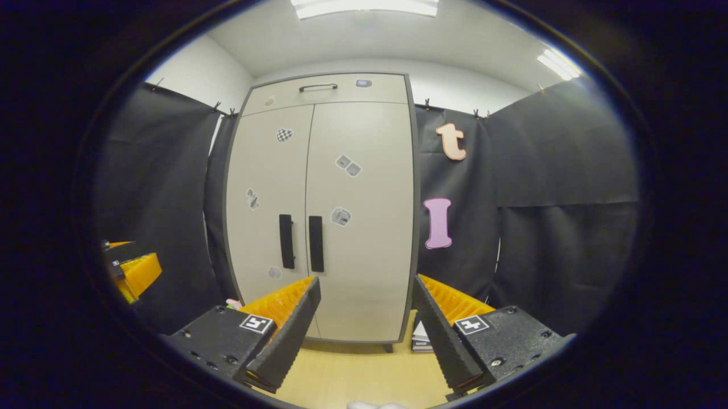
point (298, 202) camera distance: 0.411 metres
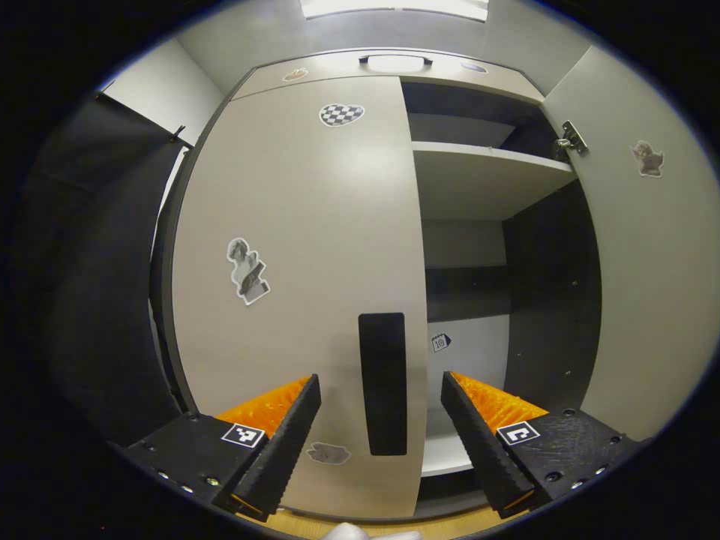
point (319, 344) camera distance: 0.184 metres
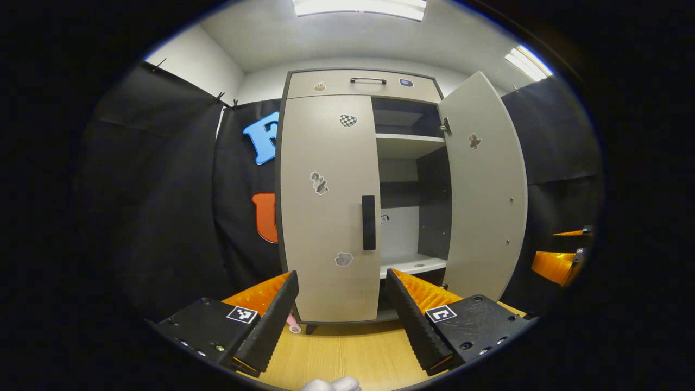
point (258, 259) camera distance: 0.798 metres
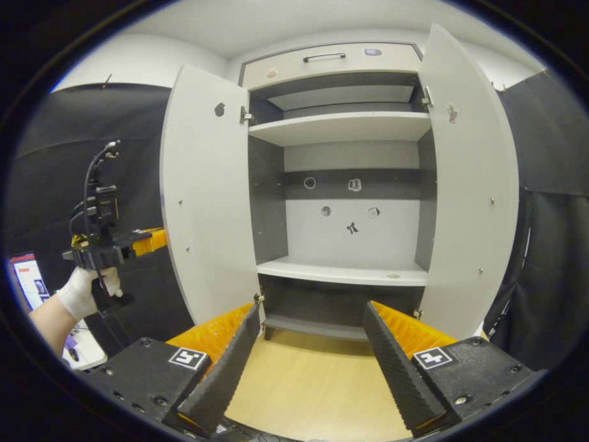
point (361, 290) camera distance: 0.829 metres
